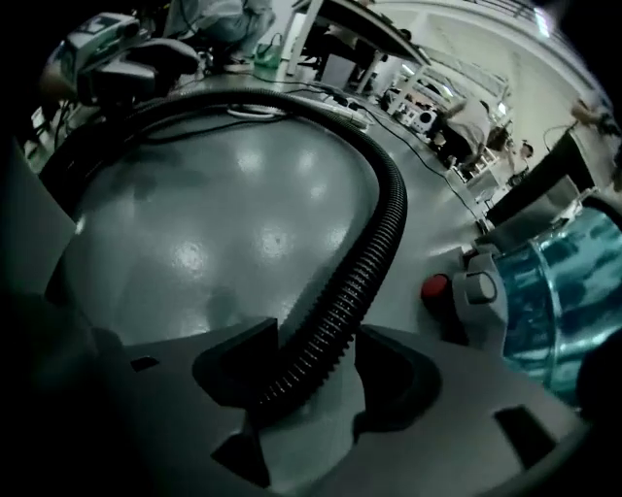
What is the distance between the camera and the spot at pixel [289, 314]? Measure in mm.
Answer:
125 mm
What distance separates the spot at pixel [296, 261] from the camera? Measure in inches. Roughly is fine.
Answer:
6 in
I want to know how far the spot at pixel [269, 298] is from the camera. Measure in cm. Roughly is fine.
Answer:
12 cm
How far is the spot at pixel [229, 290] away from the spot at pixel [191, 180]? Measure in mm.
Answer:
142 mm
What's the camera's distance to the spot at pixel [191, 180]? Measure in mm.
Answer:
137 mm
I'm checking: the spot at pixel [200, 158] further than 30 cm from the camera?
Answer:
No
